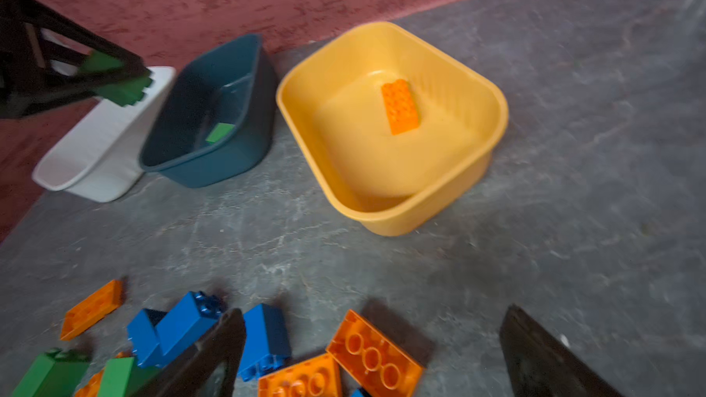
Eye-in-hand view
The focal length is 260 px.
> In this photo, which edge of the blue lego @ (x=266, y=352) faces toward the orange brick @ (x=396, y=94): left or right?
right
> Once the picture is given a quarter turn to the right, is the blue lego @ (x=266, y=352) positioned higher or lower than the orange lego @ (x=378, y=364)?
higher
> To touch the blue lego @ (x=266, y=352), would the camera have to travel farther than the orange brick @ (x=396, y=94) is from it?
no
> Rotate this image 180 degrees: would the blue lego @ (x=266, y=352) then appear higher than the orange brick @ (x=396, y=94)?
yes
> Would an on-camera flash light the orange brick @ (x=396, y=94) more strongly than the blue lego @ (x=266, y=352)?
no
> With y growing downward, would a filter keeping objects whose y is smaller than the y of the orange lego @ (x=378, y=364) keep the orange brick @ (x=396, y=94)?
yes
